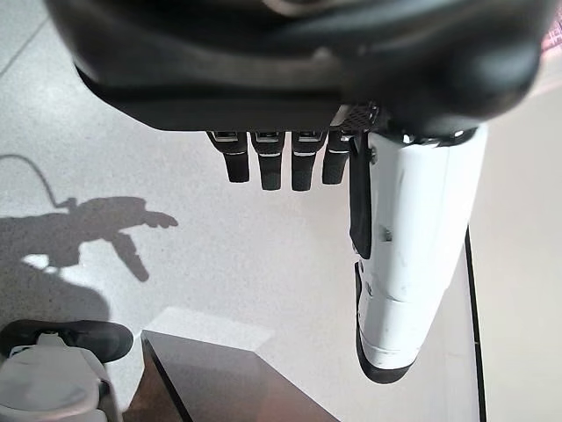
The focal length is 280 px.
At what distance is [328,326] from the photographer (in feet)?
2.825

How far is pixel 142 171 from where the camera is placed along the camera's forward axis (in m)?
0.593

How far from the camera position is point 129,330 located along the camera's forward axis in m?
0.529

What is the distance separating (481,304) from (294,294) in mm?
1319

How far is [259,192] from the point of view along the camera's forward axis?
0.784 meters

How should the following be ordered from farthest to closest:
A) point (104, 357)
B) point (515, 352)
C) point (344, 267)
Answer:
point (515, 352)
point (344, 267)
point (104, 357)

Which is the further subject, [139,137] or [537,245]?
[537,245]

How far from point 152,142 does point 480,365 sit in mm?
1819

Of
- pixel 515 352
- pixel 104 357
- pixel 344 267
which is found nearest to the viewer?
pixel 104 357

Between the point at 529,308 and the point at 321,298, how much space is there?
117.6 centimetres

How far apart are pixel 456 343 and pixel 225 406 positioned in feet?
4.826

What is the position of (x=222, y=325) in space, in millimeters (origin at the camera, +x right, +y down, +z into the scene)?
(-148, 270, 647)

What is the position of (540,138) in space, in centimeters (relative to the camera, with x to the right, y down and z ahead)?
(135.7, -36.9, 150.6)

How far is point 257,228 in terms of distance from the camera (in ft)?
2.495

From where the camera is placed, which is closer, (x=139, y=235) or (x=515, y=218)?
(x=139, y=235)

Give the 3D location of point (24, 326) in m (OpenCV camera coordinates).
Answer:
(-0.395, 0.179, 0.424)

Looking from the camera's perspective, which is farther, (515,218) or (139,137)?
(515,218)

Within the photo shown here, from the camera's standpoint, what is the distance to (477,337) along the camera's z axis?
1.515 meters

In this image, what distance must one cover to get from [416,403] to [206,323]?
0.972 metres

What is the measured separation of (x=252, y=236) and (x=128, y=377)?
1.243ft

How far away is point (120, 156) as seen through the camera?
0.572 metres

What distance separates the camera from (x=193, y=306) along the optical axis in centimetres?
61.3

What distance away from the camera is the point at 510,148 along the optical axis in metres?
1.631
